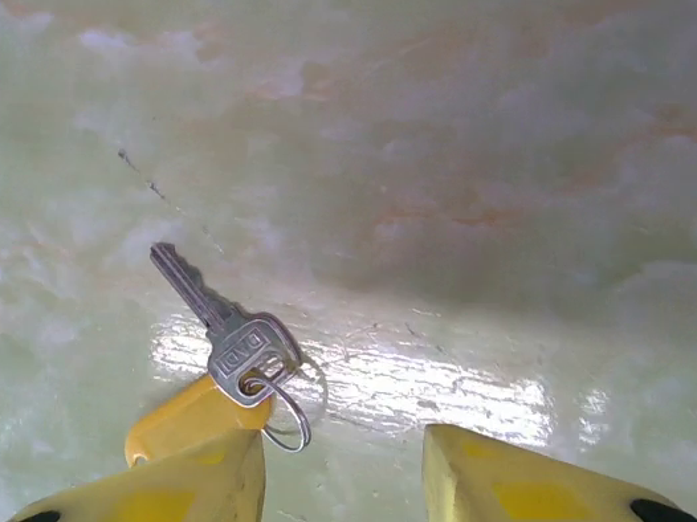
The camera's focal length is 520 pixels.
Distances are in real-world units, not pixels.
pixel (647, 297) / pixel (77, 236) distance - 154 mm.
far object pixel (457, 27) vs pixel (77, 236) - Pixel (77, 236).
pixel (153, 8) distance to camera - 129 mm.
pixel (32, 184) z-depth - 149 mm.
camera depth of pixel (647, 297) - 123 mm.
